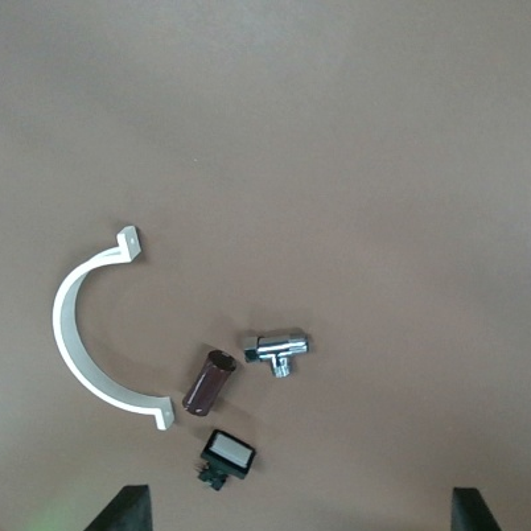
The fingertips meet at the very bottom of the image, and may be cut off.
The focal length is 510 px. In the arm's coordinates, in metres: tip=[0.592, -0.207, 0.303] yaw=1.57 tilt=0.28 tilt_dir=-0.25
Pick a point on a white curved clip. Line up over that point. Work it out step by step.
White curved clip: at (93, 377)
Spot straight below the gripper: (344, 270)
Offset right in the image ≈ -0.248 m
Offset up in the image ≈ -0.104 m
Image right, in the arm's axes = (cos(yaw), sin(yaw)) = (cos(1.57), sin(1.57)) = (0.001, 1.000)
Image up, in the arm's axes = (-sin(yaw), cos(yaw)) = (-1.000, 0.001)
Move = offset right × image right + offset up × image up = -0.248 × (0.001, 1.000) + (-0.104) × (-1.000, 0.001) = (0.104, -0.248) m
Goal = tip + move = (0.592, -0.207) + (0.104, -0.248) = (0.696, -0.455) m
Distance to move = √(0.104² + (-0.248)²) = 0.269 m
Lined up before the move (within 0.02 m)? 0.269 ≥ 0.02, so no
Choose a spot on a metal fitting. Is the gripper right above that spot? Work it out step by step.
Metal fitting: at (278, 349)
Spot straight below the gripper: (344, 270)
Offset right in the image ≈ -0.061 m
Offset up in the image ≈ -0.070 m
Image right, in the arm's axes = (cos(yaw), sin(yaw)) = (cos(1.57), sin(1.57)) = (0.001, 1.000)
Image up, in the arm's axes = (-sin(yaw), cos(yaw)) = (-1.000, 0.001)
Move = offset right × image right + offset up × image up = -0.061 × (0.001, 1.000) + (-0.070) × (-1.000, 0.001) = (0.070, -0.061) m
Goal = tip + move = (0.592, -0.207) + (0.070, -0.061) = (0.662, -0.268) m
Distance to move = √(0.070² + (-0.061)²) = 0.093 m
Lined up (within 0.02 m)? 0.093 ≥ 0.02, so no
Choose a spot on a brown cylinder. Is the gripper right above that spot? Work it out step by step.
Brown cylinder: at (218, 366)
Spot straight below the gripper: (344, 270)
Offset right in the image ≈ -0.117 m
Offset up in the image ≈ -0.086 m
Image right, in the arm's axes = (cos(yaw), sin(yaw)) = (cos(1.57), sin(1.57)) = (0.001, 1.000)
Image up, in the arm's axes = (-sin(yaw), cos(yaw)) = (-1.000, 0.001)
Move = offset right × image right + offset up × image up = -0.117 × (0.001, 1.000) + (-0.086) × (-1.000, 0.001) = (0.086, -0.117) m
Goal = tip + move = (0.592, -0.207) + (0.086, -0.117) = (0.678, -0.324) m
Distance to move = √(0.086² + (-0.117)²) = 0.145 m
Lined up (within 0.02 m)? 0.145 ≥ 0.02, so no
